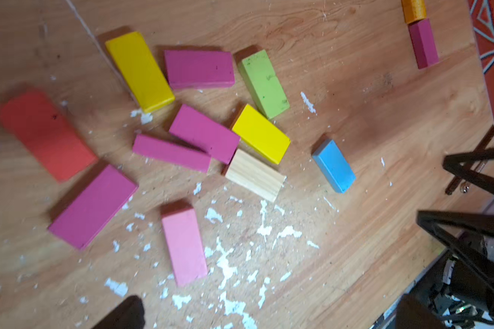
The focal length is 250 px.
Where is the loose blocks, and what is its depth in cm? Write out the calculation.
Pixel: (201, 135)
Edges: (175, 117), (234, 151)
Span in pixels = sqrt((234 - 175)**2 + (151 - 117)**2) = 68 px
True span ~ 5.9 cm
Distance = focal length * true span / span in pixels = 250 * 5.9 / 68 = 21.7 cm
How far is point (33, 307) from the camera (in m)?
0.19
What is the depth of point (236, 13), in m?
0.26
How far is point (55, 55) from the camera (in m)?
0.19
